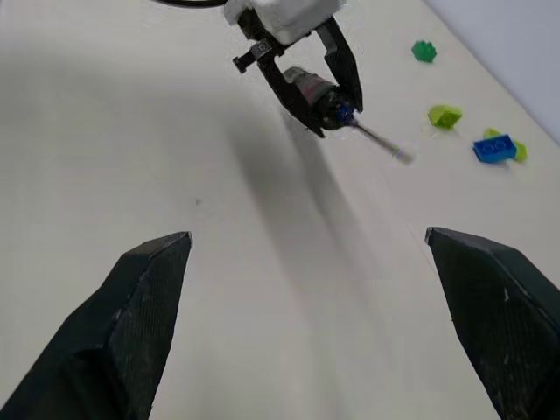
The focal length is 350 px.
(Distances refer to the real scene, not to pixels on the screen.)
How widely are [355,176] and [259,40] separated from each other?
20.0 centimetres

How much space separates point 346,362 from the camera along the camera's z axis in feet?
0.865

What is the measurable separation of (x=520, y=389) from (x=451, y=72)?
666mm

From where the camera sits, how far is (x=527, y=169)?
1.675ft

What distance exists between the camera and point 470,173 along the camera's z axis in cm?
46.2

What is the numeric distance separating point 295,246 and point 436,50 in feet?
1.614

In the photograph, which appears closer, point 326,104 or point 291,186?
point 326,104

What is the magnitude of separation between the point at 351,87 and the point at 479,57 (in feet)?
1.811

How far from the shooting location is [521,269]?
0.224 ft

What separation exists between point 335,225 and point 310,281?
0.070 m

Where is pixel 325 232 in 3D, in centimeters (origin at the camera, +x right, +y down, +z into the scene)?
(4.6, 2.1, 33.0)

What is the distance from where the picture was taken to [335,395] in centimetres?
24.8

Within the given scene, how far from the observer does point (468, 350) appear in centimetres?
7.9

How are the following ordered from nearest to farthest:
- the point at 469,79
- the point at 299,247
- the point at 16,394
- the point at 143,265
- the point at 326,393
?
the point at 16,394, the point at 143,265, the point at 326,393, the point at 299,247, the point at 469,79

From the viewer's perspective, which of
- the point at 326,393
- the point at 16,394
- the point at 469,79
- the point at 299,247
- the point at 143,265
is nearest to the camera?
the point at 16,394

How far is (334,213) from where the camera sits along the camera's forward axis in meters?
0.347

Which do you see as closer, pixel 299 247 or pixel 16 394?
pixel 16 394

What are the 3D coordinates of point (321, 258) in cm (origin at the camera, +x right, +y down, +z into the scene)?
(4.0, 4.4, 31.2)

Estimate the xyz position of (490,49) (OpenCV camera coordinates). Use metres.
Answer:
(0.393, -0.298, 0.632)

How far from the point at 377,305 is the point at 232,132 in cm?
22.0

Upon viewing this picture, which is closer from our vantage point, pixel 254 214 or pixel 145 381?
pixel 145 381

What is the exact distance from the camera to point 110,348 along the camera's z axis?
2.23 inches

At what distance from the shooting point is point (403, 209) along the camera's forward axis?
38.3 centimetres
